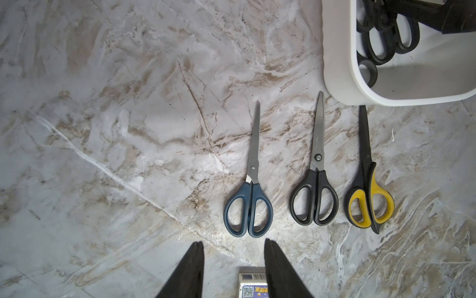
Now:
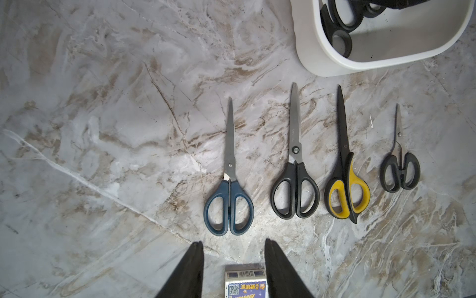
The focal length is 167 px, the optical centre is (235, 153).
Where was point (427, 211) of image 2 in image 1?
[442, 227]
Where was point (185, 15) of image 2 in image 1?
[220, 18]
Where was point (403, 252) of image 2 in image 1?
[415, 267]
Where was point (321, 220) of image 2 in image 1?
[337, 228]
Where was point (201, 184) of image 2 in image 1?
[222, 184]
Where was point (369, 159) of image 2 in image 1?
[388, 171]
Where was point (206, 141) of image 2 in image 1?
[231, 142]
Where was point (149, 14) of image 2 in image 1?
[186, 15]
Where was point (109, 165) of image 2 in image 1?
[135, 158]
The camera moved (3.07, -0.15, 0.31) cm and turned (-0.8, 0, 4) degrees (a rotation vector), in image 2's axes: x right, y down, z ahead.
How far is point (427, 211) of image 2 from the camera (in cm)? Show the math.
Match in image 1: (442, 227)
Lens distortion: small, but non-square pixels can throw off triangulation
Depth by eye ≈ 25.6 cm
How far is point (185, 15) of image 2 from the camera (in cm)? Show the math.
Match in image 1: (220, 18)
Lens distortion: small, but non-square pixels can throw off triangulation
Depth by eye ≈ 19.5 cm
